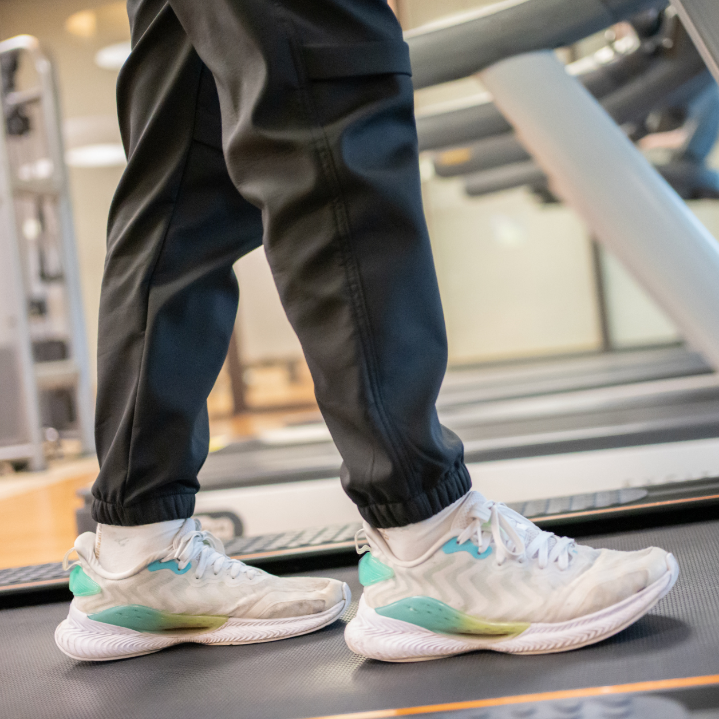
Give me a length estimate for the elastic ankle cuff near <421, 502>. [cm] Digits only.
9.4
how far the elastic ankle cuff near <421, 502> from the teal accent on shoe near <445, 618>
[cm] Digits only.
10.7
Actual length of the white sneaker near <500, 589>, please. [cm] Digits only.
27.5
